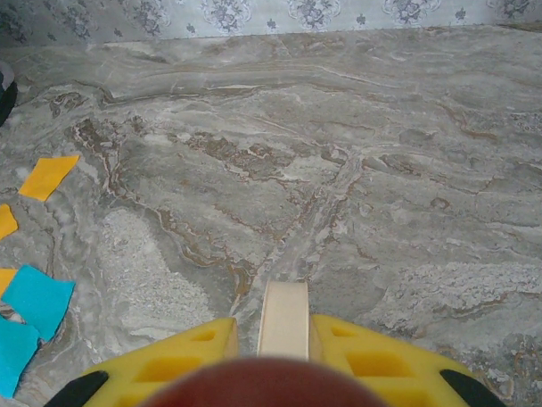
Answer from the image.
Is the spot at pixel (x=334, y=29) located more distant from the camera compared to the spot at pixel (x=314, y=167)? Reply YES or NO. YES
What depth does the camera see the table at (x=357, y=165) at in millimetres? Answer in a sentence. The table at (x=357, y=165) has a depth from the camera of 330 mm.
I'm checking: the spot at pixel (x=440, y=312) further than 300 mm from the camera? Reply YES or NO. NO
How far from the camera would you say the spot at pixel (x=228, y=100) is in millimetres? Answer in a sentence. Relative to the camera, the spot at pixel (x=228, y=100) sits at a depth of 409 mm.
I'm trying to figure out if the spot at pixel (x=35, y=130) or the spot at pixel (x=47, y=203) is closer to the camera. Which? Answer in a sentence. Comparing the spot at pixel (x=35, y=130) with the spot at pixel (x=47, y=203), the nearer to the camera is the spot at pixel (x=47, y=203).
